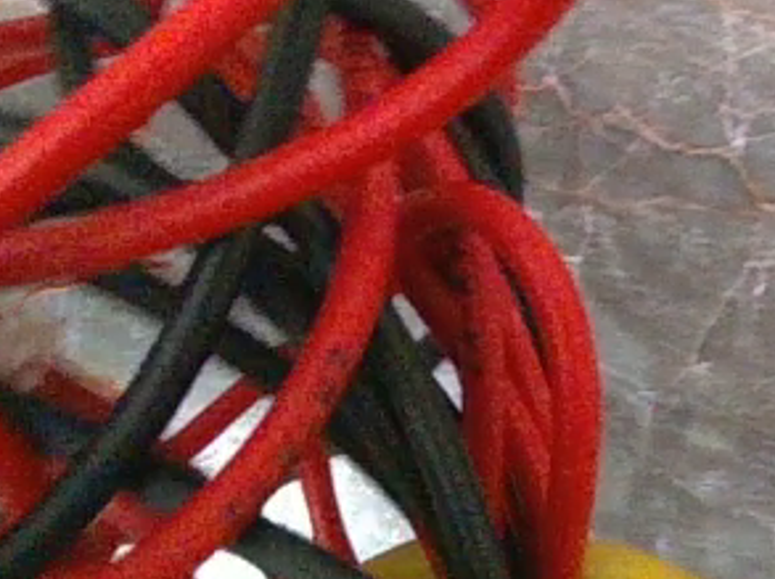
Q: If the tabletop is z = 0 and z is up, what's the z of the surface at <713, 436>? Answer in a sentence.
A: Its height is 0.0 cm.
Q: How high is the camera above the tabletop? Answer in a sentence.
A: It's 14.0 cm up.
